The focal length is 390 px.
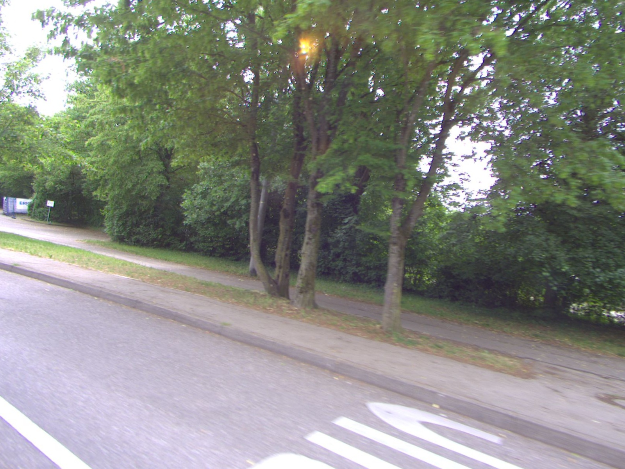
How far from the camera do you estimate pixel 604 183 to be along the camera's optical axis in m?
5.98

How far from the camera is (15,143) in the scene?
14740 millimetres

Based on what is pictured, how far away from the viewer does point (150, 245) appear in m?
22.0

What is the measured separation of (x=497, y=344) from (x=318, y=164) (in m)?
5.48

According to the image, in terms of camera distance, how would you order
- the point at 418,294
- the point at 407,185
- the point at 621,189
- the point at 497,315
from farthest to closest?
the point at 418,294 → the point at 497,315 → the point at 407,185 → the point at 621,189

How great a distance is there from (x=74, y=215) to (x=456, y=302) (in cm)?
4101

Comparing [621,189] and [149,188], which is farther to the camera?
[149,188]

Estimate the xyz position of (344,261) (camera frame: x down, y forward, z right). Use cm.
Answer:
(116, 1704, 143)

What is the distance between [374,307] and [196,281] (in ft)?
17.7

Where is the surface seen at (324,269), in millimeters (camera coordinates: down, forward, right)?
(1561, 17601, 546)

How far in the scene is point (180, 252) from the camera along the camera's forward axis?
71.2 feet

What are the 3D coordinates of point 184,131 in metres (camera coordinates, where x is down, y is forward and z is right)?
(-2.56, 10.15, -3.31)

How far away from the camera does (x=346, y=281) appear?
54.9 ft

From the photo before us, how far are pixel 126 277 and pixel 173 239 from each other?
13026 millimetres

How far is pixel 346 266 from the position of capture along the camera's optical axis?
668 inches

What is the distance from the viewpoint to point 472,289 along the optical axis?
14.2 meters

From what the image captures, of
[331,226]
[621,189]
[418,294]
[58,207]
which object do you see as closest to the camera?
[621,189]

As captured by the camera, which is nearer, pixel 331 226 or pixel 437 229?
pixel 437 229

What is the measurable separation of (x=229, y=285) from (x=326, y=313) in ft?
13.8

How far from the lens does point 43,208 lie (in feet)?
127

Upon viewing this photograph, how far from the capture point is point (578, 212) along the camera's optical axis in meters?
10.9

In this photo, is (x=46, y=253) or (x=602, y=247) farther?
(x=46, y=253)

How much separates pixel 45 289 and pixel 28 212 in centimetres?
4084
